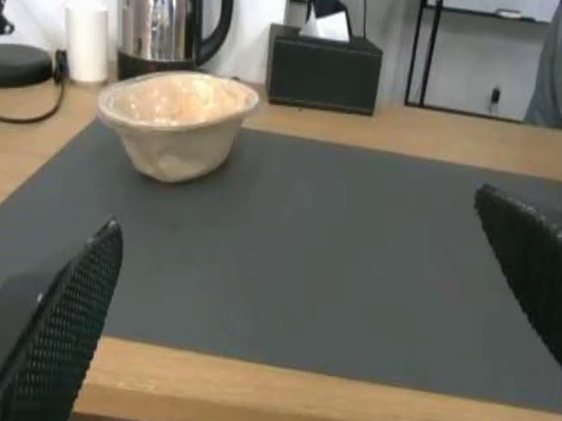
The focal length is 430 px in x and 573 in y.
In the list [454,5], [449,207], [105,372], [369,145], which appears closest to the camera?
[105,372]

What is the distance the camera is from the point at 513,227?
110 mm

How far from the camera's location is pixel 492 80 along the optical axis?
290.2cm

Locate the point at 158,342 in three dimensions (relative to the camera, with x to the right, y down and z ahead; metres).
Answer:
(-0.084, 0.068, 0.296)

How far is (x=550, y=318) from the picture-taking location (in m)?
0.099

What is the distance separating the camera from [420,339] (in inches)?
13.54

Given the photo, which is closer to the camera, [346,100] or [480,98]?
[346,100]

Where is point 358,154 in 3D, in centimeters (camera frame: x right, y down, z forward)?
(11.4, -6.2, 64.3)

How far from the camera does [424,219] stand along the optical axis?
1.670ft

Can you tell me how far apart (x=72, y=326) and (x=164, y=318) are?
0.232 meters

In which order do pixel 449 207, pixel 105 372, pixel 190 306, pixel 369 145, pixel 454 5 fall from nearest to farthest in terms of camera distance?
pixel 105 372, pixel 190 306, pixel 449 207, pixel 369 145, pixel 454 5

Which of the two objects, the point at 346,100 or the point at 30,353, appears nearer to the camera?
the point at 30,353

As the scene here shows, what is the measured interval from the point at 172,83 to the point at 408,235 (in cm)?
32.7

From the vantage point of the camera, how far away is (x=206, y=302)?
1.103ft

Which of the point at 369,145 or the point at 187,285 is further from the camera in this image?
the point at 369,145

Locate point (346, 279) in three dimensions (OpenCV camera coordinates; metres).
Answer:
(0.057, 0.046, 0.391)

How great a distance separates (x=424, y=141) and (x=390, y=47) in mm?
2258

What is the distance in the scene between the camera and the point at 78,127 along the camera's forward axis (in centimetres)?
57.3

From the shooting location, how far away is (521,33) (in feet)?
9.076

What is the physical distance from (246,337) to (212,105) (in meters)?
0.319

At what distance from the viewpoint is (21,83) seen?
0.673 metres

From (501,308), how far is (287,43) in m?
0.486

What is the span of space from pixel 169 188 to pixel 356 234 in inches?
8.11
